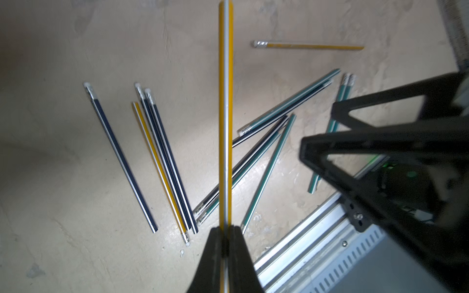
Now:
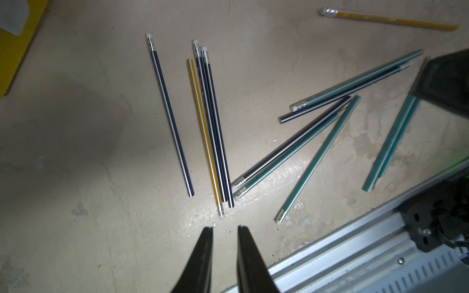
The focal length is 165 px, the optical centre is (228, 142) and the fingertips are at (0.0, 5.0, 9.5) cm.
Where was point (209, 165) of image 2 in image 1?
[168, 199]
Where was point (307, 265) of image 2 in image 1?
[272, 265]
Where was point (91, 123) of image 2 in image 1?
[34, 181]
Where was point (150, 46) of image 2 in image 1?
[89, 94]
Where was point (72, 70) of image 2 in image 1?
[3, 130]
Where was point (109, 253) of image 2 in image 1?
out of view
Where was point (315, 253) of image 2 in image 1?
[277, 253]
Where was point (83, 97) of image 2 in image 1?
[21, 156]
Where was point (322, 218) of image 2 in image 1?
[278, 224]
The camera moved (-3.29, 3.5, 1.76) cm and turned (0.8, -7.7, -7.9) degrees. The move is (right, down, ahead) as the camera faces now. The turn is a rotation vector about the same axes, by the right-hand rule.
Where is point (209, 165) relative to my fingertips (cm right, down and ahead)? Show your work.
Match in image 1: (168, 199)
Lens distortion: small, but non-square pixels can throw off triangulation
Depth: about 20.1 cm
Right of the camera: about -2.3 cm
Down from the camera: about 2.6 cm
Offset = (right, down, depth) - fingertips = (-2.3, 2.6, 20.1) - (0.0, 5.0, 9.5) = (-2.3, -2.4, 10.6) cm
Between the fingers? no
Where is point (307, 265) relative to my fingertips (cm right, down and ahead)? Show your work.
Match in image 1: (272, 265)
Lens distortion: small
With the camera's turn undone = (272, 265) rotated by (-0.8, 7.7, 7.9) degrees = (279, 280)
Parallax in x = 279 - 307 = -28 px
Pixels from centre = 279 - 228 = 51 px
Depth = (focal length * move right - pixels from centre * move ahead) / parallax = (165 * (-3.29) - 51 * 1.76) / (-28) = (-542.85 - 89.76) / (-28) = -632.61 / (-28) = 22.6 cm
Right of the camera: about 11.0 cm
Down from the camera: about 15.8 cm
Offset = (right, down, depth) - fingertips = (11.0, 15.8, 22.6) - (0.0, 5.0, 9.5) = (11.0, 10.8, 13.1) cm
Between the fingers? no
